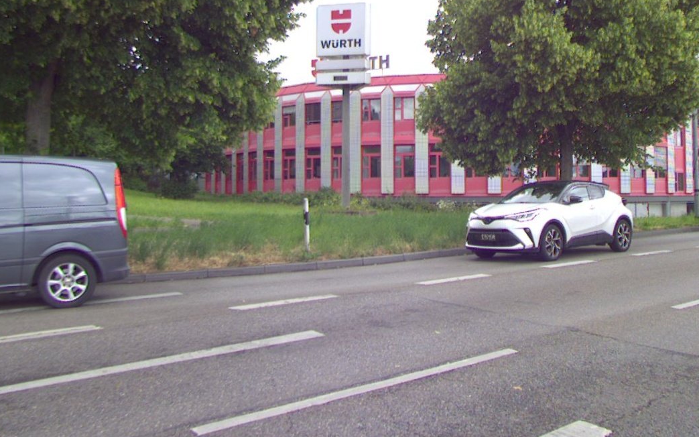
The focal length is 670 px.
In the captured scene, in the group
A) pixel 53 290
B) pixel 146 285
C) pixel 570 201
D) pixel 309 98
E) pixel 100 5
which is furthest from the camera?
pixel 309 98

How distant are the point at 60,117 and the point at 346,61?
15.5 m

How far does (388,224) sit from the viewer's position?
1469 centimetres

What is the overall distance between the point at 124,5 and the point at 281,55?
4043 millimetres

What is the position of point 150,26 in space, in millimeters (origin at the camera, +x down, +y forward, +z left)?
(-3166, 11318, 3396)

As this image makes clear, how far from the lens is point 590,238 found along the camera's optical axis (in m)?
13.2

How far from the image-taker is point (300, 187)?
1707 inches

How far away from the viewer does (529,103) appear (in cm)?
1720

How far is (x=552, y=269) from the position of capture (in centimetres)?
1068

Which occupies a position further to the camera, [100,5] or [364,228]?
[364,228]

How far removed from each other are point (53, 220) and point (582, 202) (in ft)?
31.3

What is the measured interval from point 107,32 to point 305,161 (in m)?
32.7

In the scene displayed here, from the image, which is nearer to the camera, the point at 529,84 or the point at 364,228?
the point at 364,228

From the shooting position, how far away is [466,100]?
18973mm

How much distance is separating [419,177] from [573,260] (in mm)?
27967

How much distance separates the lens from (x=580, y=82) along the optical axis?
1689 cm

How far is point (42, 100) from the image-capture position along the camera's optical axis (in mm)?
12228

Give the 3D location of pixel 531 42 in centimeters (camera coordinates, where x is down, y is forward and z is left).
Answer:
(-418, 1604, -453)

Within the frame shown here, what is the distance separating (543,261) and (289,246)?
4.66 metres

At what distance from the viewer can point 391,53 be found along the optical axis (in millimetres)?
41678

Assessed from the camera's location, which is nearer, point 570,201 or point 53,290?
point 53,290

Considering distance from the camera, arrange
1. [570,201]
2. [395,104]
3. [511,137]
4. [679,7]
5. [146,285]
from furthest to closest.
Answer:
[395,104] → [511,137] → [679,7] → [570,201] → [146,285]

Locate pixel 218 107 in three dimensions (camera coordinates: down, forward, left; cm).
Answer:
(-208, 1290, 252)
